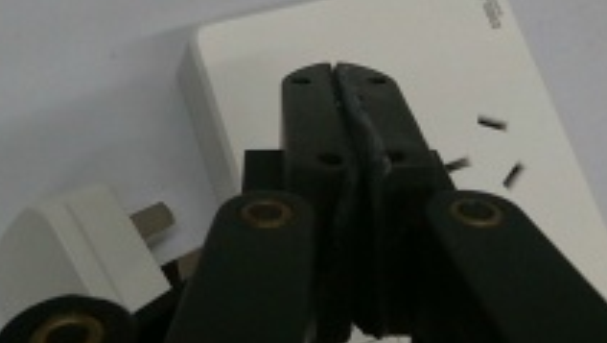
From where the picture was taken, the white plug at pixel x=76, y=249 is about 11 centimetres away.
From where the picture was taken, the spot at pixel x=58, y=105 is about 15 centimetres away.
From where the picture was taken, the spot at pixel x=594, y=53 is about 20 centimetres away.
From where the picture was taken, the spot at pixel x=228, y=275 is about 6 centimetres away.
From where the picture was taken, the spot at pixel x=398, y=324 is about 8 centimetres away.
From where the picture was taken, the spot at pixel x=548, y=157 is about 15 centimetres away.
